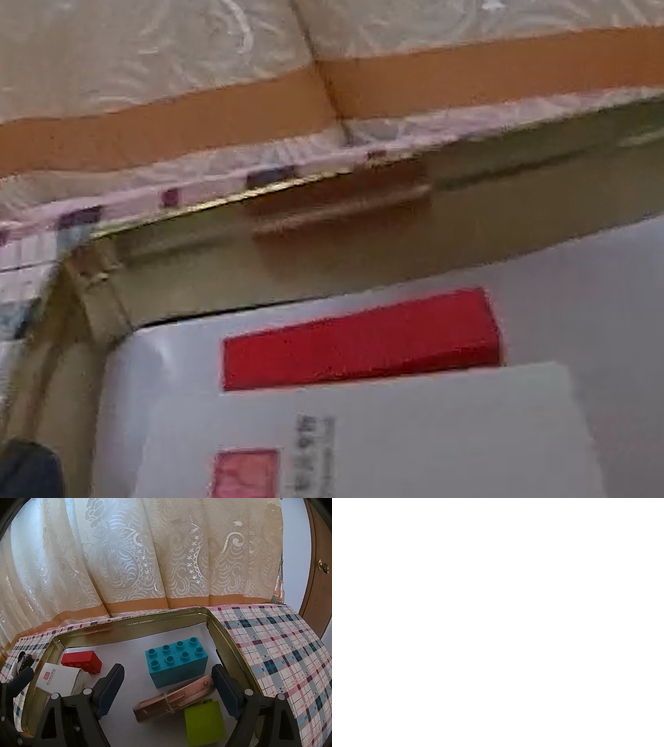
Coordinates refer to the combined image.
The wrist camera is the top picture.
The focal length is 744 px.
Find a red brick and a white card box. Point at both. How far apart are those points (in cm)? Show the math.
Red brick: pixel (362, 335), depth: about 16.6 cm
White card box: pixel (368, 487), depth: about 10.9 cm
Difference across the image: about 1.6 cm
Depth difference = 16.6 - 10.9 = 5.7 cm
Distance = sqrt(difference across the image^2 + depth difference^2) = sqrt(1.6^2 + 5.7^2) = 5.9 cm
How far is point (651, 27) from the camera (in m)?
0.29
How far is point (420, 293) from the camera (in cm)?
21.4
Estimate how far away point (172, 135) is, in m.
0.31
